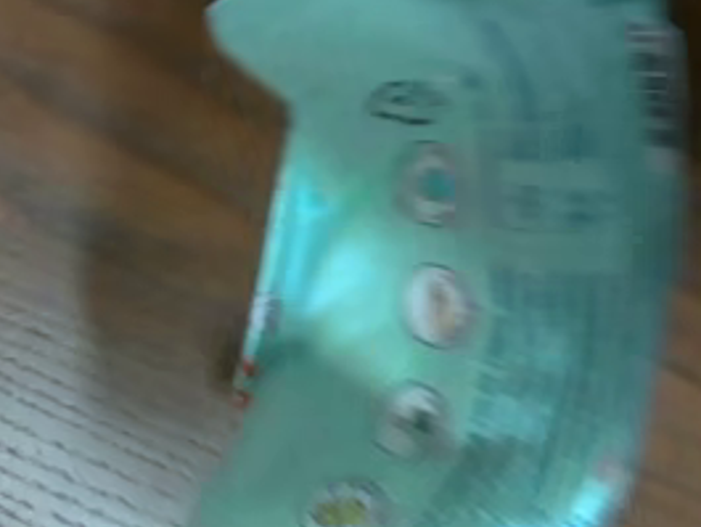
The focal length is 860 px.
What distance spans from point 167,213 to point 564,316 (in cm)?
7.2

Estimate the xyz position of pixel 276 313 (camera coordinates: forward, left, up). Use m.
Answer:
(0.149, 0.013, -0.009)

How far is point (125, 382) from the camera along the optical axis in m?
0.157

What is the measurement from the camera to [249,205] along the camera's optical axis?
157 millimetres

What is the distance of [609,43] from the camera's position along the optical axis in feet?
0.426

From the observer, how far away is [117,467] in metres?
0.159

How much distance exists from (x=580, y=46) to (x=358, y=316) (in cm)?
5.0

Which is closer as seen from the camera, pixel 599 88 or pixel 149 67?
pixel 599 88

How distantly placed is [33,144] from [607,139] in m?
0.096

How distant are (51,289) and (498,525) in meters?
0.088

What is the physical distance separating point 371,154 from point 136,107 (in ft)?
0.161

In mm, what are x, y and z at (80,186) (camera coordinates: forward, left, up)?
(153, 49, 14)

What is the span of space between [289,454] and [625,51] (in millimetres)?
76

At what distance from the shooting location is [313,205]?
0.137m

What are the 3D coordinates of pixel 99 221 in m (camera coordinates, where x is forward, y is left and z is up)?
(0.154, 0.046, 0.008)

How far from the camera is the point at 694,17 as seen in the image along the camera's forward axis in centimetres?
16.3

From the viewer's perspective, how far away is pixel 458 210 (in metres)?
0.127

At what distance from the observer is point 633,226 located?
123 mm

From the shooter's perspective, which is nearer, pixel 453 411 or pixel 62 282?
pixel 453 411

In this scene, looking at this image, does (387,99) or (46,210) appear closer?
(387,99)

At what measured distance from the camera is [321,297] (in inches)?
5.60
